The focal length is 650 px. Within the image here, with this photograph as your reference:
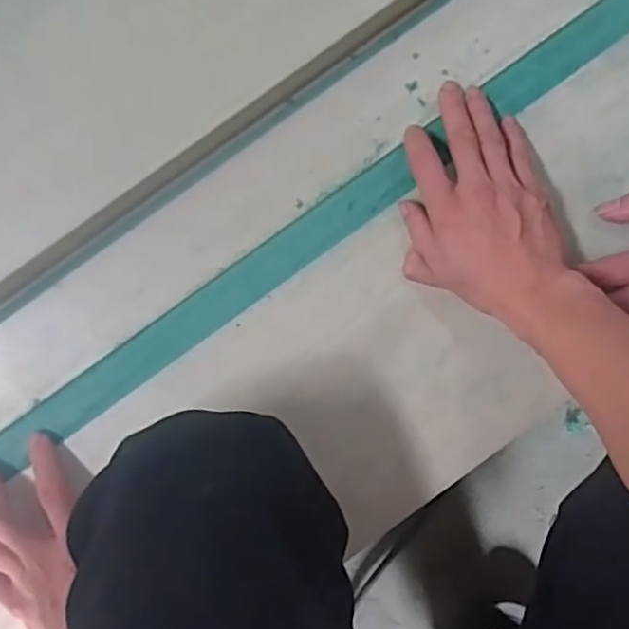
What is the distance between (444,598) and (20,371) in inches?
17.37

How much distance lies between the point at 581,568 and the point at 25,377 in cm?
42.0

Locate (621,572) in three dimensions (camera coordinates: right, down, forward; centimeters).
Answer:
(21.5, 18.0, 41.5)

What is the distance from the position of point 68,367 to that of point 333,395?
188 millimetres

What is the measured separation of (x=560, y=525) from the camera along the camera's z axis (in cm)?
44.4

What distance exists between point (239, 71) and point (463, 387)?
0.262m

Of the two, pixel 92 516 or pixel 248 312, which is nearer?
pixel 92 516

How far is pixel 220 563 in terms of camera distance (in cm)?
32.5

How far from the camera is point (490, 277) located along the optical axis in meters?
0.416

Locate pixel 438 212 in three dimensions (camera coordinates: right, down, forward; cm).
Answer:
(8.4, -6.6, 43.3)

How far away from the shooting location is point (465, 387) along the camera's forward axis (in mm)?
463

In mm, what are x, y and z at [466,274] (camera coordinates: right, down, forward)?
(101, -25, 425)

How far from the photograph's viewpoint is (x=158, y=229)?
47.1 centimetres

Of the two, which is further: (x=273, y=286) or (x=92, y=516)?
(x=273, y=286)

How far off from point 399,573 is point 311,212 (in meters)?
0.373

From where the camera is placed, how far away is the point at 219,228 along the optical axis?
18.65 inches

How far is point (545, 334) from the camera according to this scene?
14.92 inches

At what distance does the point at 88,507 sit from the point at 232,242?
0.668 feet

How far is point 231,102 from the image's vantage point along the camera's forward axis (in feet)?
1.487

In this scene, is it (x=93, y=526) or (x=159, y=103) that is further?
(x=159, y=103)

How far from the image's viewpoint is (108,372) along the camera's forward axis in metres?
0.481
